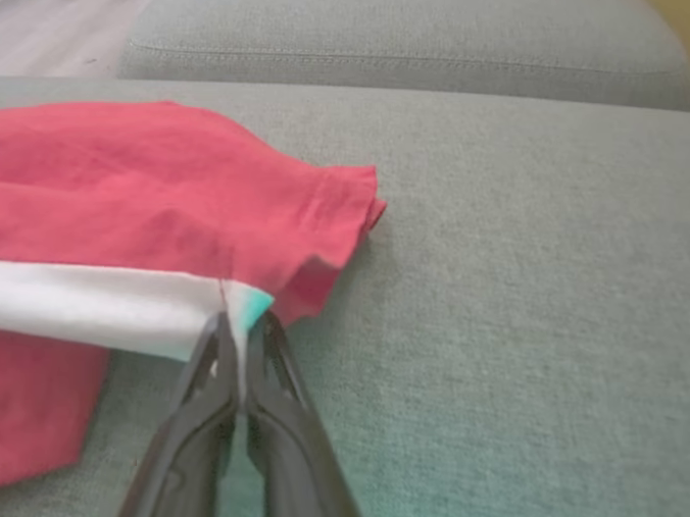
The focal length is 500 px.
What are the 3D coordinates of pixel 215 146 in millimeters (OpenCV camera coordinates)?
(-42, -37, 163)

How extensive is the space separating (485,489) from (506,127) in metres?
0.205

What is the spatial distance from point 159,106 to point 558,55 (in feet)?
1.302

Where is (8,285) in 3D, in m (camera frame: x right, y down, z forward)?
(-0.082, 0.006, 0.110)

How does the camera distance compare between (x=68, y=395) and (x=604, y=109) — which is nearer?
(x=68, y=395)

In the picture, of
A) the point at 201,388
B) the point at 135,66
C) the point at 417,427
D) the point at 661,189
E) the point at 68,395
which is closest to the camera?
the point at 201,388

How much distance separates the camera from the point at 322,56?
0.463 meters

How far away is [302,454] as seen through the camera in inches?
2.70

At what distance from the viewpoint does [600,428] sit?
0.149 m

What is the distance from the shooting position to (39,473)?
114 mm

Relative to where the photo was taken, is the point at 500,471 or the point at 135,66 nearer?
the point at 500,471

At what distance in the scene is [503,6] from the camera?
0.497 m

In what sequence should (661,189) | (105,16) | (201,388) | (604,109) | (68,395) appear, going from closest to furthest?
1. (201,388)
2. (68,395)
3. (661,189)
4. (604,109)
5. (105,16)

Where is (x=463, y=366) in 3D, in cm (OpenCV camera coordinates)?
(3.4, 3.2, 15.7)

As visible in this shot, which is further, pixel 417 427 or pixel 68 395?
pixel 417 427

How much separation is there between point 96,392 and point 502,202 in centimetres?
17.2

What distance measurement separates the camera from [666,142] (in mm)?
291

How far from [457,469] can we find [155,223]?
9.9cm

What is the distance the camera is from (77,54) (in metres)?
1.260

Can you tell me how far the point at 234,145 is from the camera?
0.542ft

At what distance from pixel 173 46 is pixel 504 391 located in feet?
1.456

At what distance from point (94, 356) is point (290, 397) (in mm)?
78

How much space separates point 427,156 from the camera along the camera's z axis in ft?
0.816
